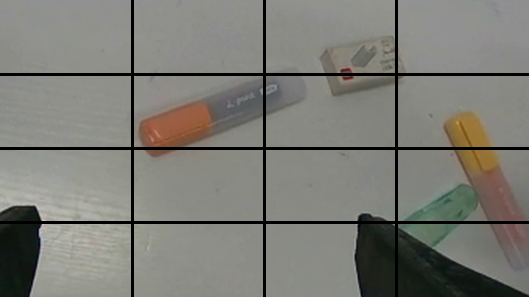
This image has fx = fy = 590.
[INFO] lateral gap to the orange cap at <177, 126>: Left: 2.1 centimetres.
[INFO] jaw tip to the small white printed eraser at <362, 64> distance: 29.6 centimetres.
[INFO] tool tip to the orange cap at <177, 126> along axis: 17.2 centimetres.
